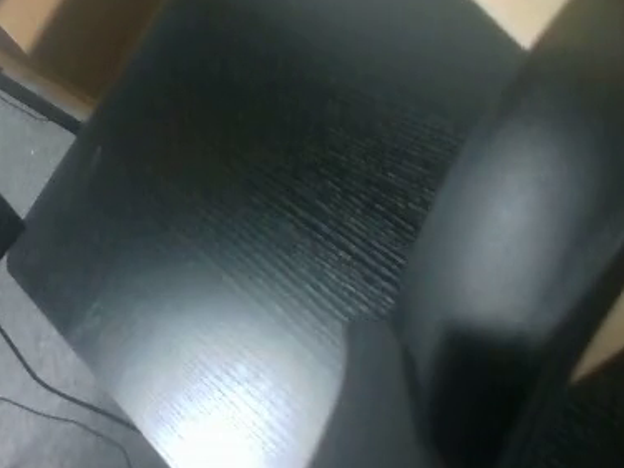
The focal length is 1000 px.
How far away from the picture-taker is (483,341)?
109 mm

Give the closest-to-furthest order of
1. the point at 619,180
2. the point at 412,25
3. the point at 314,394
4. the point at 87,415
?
the point at 619,180
the point at 314,394
the point at 412,25
the point at 87,415

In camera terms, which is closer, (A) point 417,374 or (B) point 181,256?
(A) point 417,374

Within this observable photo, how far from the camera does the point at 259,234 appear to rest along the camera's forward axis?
604 mm

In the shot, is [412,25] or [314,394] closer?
[314,394]

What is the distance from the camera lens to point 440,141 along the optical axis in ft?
1.772

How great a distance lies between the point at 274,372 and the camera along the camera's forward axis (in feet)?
1.779

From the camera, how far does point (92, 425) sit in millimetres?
1716

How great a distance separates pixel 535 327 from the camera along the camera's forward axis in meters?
0.105

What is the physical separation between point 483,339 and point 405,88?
0.479 metres

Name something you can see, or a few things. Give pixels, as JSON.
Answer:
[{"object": "band", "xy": [614, 140]}]

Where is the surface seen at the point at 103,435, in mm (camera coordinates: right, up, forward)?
(-350, -340, 1682)

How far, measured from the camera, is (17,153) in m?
2.501

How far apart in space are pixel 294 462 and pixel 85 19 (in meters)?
1.402

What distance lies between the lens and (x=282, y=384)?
534mm

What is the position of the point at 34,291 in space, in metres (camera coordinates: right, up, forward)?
(-0.211, -0.044, 0.750)

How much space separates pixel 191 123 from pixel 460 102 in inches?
9.24

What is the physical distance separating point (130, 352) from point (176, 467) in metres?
0.100
